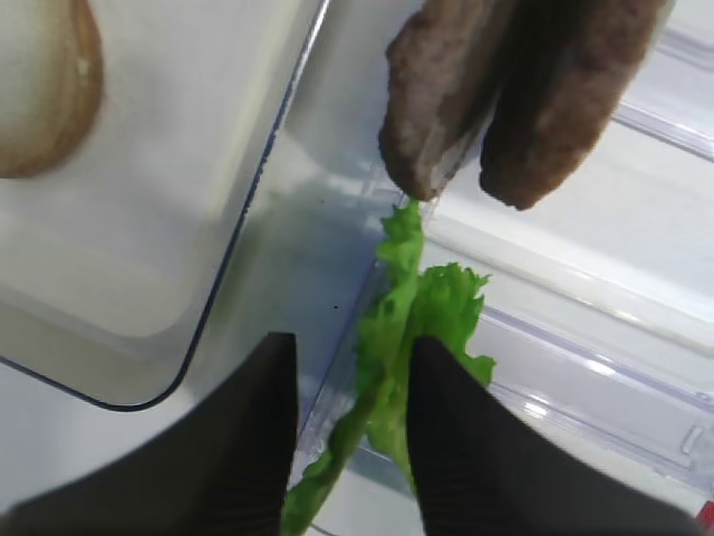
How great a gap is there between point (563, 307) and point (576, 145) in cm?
11.2

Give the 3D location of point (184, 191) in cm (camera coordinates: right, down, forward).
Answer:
(-7.3, -2.5, 22.6)

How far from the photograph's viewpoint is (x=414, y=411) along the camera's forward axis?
4.40 inches

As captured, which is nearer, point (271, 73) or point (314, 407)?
point (271, 73)

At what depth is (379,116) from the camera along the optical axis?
0.215 meters

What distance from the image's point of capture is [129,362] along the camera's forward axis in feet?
0.788

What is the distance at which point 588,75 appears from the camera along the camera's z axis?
11.6 centimetres

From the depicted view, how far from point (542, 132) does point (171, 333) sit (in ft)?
0.588

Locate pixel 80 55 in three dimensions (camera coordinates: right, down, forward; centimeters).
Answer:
(-10.4, -7.3, 20.5)

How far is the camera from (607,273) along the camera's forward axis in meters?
0.216

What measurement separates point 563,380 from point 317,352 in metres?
0.103

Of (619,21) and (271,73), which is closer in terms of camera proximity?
(619,21)

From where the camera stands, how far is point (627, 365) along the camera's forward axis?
0.726 ft

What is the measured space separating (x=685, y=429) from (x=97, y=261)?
25.4 cm

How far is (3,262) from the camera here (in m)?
0.240

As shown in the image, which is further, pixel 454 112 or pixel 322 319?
pixel 322 319

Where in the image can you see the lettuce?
[416,323]

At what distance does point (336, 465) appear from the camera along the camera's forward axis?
13.4cm
